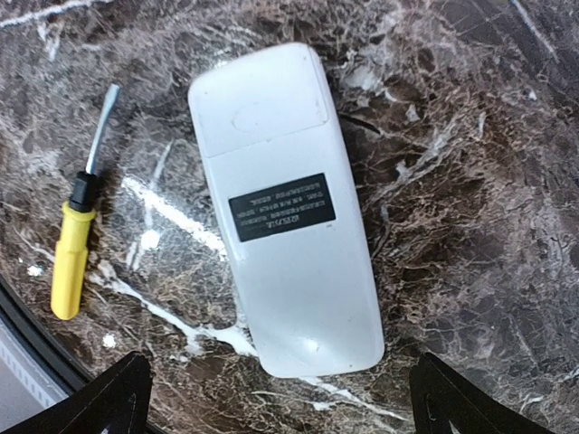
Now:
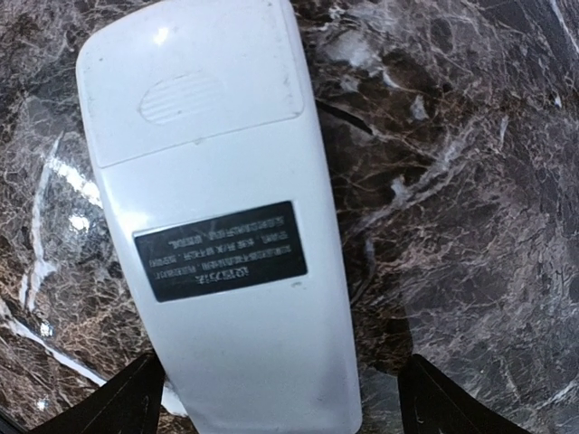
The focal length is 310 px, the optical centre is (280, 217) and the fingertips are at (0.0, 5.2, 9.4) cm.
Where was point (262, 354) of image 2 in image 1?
[307, 278]
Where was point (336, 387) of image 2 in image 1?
[360, 311]
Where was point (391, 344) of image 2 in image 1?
[407, 290]
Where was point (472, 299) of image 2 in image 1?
[472, 256]
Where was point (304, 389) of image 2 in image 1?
[337, 310]
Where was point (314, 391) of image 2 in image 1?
[345, 312]
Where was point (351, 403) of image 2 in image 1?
[374, 329]
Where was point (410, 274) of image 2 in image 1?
[416, 232]
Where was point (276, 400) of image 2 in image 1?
[318, 320]
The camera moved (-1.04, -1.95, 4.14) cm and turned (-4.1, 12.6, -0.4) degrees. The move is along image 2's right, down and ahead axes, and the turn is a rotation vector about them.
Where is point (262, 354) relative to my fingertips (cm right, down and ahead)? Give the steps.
In image 1: (307, 278)
Lens distortion: small
Without the rotation = (307, 278) rotated by (4.1, -12.6, 0.4) degrees = (238, 255)
Shift in y = 255 − 354 = -99 px
Pixels from centre = 255 − 217 = 38 px
Depth = (focal length × move down − pixels from centre × move ahead) / shift = (310 × (-1.95) − 38 × 4.14) / (-99) = (-604.5 − 157.32) / (-99) = -761.82 / (-99) = 7.7 cm
Right of the camera ≈ -0.5 cm
Down from the camera ≈ 3.6 cm
Offset = (right, down, depth) − fingertips = (-0.5, 3.6, 7.7) − (0.0, 5.2, 9.4) = (-0.5, -1.6, -1.7) cm
Between the fingers? no
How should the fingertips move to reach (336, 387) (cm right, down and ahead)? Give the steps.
In image 1: (360, 311)
Lens distortion: too large to triangulate
Estimated depth ≈ 7.5 cm
Right of the camera ≈ 1.5 cm
Down from the camera ≈ 4.6 cm
Offset = (right, down, depth) − fingertips = (1.5, 4.6, 7.5) − (0.0, 5.2, 9.4) = (1.5, -0.6, -1.9) cm
Between the fingers? maybe
